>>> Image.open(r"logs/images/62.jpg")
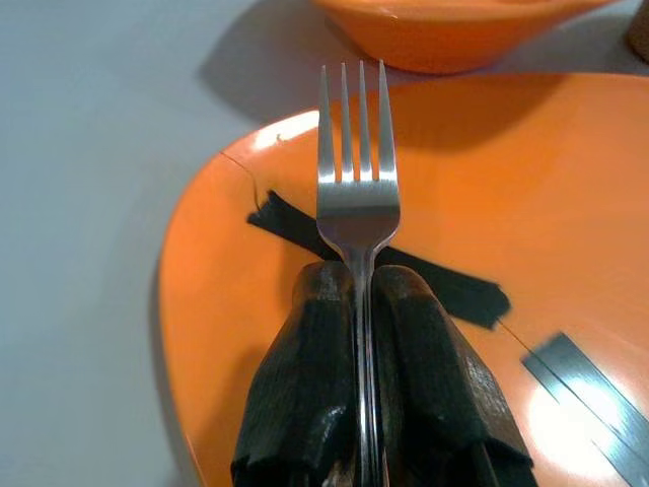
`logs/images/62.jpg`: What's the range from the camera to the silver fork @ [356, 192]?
around 12.5 cm

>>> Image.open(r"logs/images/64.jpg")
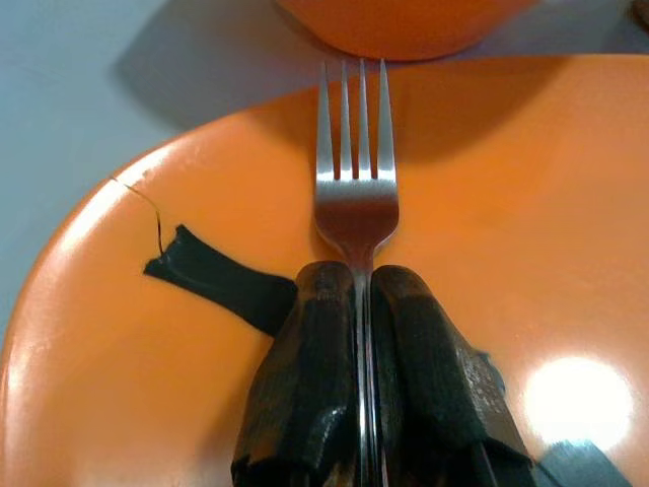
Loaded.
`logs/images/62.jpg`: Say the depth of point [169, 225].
around 13.8 cm

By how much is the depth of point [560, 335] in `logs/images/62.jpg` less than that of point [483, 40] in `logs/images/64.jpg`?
4.2 cm

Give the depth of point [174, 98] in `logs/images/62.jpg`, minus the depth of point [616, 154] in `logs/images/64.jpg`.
8.2 cm

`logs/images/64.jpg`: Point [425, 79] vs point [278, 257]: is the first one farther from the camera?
yes

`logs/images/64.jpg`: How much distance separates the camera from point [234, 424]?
around 9.1 cm

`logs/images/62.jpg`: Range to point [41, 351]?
around 13.4 cm

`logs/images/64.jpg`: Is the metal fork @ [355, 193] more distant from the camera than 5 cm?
yes

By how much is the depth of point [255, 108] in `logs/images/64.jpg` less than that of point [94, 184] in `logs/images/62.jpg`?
3.6 cm

